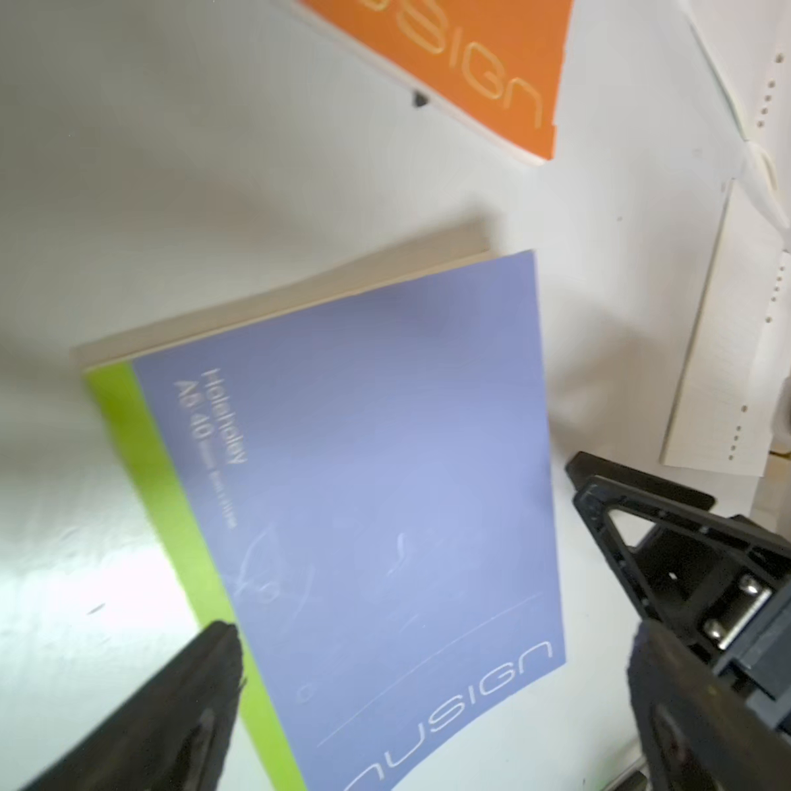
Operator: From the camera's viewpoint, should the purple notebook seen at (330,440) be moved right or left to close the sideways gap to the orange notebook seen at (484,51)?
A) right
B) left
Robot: A
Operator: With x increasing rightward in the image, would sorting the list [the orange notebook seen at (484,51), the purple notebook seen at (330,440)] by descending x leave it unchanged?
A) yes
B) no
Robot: A
